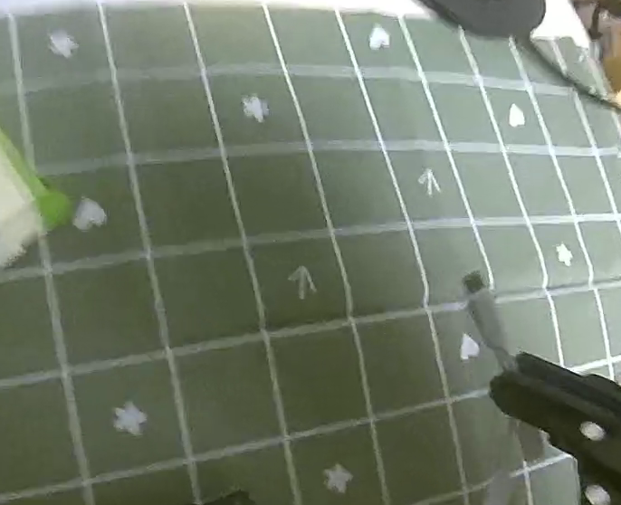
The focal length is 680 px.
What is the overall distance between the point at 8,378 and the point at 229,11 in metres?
0.23

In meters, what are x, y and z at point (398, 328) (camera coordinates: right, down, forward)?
(0.046, 0.039, 0.348)

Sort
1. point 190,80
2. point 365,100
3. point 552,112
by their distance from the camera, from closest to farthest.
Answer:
1. point 190,80
2. point 365,100
3. point 552,112

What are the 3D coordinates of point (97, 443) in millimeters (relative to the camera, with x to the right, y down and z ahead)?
(-91, 81, 270)

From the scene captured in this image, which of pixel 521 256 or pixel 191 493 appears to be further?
pixel 521 256

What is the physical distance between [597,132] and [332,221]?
253 millimetres

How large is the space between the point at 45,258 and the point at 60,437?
8.1cm

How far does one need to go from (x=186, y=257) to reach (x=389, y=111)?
0.514 ft

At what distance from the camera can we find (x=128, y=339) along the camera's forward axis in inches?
11.39

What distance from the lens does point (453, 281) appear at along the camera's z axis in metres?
0.37

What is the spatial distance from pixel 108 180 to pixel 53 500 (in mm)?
150

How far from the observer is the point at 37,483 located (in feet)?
0.84

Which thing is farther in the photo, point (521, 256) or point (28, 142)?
point (521, 256)

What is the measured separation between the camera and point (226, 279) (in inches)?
12.49

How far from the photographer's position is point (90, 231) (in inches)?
11.71

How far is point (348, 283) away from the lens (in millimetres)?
344

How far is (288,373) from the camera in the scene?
12.44 inches

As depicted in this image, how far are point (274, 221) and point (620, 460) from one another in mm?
202

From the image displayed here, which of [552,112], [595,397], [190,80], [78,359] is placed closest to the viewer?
[595,397]

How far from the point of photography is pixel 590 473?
0.20 m

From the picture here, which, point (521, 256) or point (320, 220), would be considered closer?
point (320, 220)

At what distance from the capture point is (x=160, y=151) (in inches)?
12.74

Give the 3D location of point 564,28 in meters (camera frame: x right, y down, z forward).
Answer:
(0.208, -0.188, 0.499)
